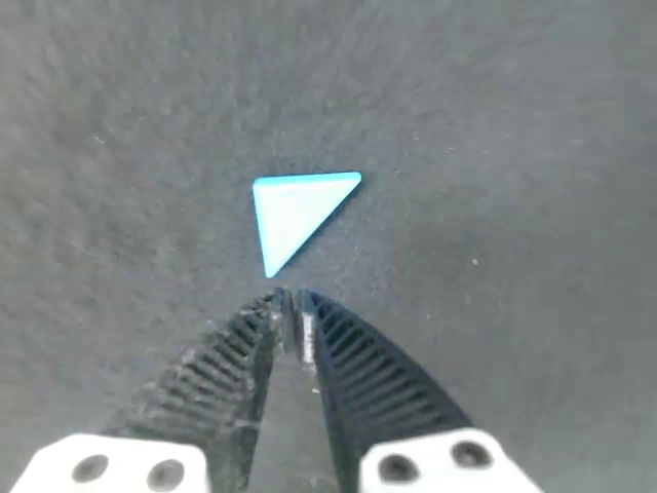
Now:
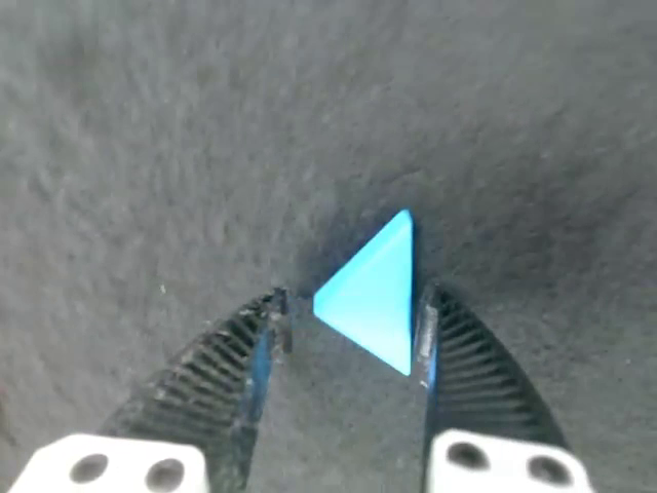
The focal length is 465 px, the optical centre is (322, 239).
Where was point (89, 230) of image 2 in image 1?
[53, 62]
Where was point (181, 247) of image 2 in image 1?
[125, 106]
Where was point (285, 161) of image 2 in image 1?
[236, 70]
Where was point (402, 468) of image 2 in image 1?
hidden
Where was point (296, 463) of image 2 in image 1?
[141, 343]
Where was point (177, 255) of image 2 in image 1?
[118, 112]
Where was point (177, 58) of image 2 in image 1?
out of view
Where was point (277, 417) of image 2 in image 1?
[143, 291]
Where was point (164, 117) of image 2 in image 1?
out of view
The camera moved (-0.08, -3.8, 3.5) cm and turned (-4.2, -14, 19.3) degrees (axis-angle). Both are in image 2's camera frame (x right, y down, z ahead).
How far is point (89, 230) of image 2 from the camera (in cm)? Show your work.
In image 1: (53, 62)
Lens distortion: small
Without the rotation = (53, 62) rotated by (4.2, 14, -19.3) degrees = (139, 118)
Disparity in y = 118 − 230 = -112 px
Pixels from centre = 118 − 239 = -121 px
Depth = (focal length × move down − pixels from centre × move ahead) / disparity = (465 × (-3.8) − (-121) × 3.5) / (-112) = (-1767 − (-423.5)) / (-112) = -1343.5 / (-112) = 12.0 cm
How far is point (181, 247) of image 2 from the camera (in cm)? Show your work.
In image 1: (125, 106)
Lens distortion: small
Without the rotation = (125, 106) rotated by (4.2, 14, -19.3) degrees = (209, 131)
Disparity in y = 131 − 247 = -116 px
Pixels from centre = 131 − 239 = -108 px
Depth = (focal length × move down − pixels from centre × move ahead) / disparity = (465 × (-3.8) − (-108) × 3.5) / (-116) = (-1767 − (-378)) / (-116) = -1389 / (-116) = 12.0 cm
